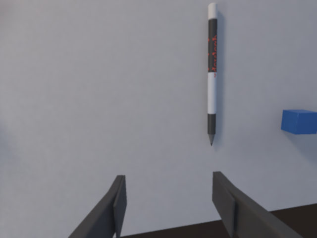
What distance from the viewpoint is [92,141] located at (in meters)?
0.202

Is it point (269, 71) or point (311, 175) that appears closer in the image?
point (269, 71)

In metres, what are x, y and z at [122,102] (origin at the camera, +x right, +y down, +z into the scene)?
(-0.038, -0.018, 0.195)

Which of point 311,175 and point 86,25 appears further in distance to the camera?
point 311,175

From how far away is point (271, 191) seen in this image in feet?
0.728

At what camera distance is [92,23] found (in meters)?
0.180

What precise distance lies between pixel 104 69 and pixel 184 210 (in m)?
0.183

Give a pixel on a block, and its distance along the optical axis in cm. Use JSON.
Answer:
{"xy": [299, 121], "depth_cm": 18.4}

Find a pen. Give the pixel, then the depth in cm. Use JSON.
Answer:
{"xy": [212, 70], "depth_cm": 18.5}

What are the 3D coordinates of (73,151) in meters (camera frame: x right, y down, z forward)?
(-0.092, 0.035, 0.203)

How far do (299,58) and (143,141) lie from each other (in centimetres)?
18.5

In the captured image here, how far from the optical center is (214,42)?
7.07 inches

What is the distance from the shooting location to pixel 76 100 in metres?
0.193

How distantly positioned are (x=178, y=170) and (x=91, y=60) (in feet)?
0.491

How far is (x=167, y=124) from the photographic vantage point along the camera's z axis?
0.662 feet

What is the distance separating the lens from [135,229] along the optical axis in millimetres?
224

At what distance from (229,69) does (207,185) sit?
132 millimetres

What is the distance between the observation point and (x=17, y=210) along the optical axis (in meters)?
0.214
